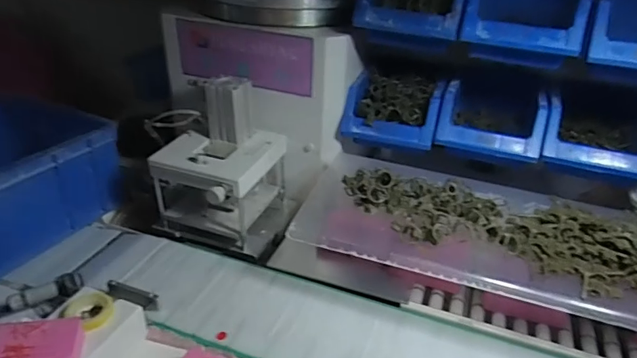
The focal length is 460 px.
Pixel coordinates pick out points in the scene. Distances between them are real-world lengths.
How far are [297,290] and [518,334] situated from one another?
244 millimetres

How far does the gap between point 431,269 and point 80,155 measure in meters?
0.445

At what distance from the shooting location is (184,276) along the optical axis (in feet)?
1.774

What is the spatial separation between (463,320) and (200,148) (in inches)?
15.07

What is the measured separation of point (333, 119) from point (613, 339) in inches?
16.34

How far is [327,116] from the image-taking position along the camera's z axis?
61.5cm

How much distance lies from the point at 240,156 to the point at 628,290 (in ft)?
1.428

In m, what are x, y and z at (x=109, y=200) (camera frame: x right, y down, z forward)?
(-0.292, 0.029, 0.654)

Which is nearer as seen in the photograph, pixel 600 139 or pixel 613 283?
pixel 613 283

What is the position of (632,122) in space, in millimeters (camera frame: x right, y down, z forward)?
(420, -75, 598)

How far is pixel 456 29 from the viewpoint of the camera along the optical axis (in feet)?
1.669

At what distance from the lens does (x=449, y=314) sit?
50.6cm

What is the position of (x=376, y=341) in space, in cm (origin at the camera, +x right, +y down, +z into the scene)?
(5.9, 16.3, 45.8)

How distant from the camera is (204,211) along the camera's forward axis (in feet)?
1.989

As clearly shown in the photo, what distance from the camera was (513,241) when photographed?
0.443 meters

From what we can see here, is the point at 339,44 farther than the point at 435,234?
Yes

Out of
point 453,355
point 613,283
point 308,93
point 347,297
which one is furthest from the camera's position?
point 308,93

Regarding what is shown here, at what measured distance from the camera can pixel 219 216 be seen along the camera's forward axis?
0.597 m

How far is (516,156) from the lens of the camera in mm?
547

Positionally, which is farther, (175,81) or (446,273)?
(175,81)

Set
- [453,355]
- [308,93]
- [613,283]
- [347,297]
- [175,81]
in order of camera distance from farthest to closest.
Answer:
1. [175,81]
2. [308,93]
3. [347,297]
4. [453,355]
5. [613,283]

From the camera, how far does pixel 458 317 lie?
503 millimetres

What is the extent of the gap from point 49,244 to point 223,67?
31.4 centimetres
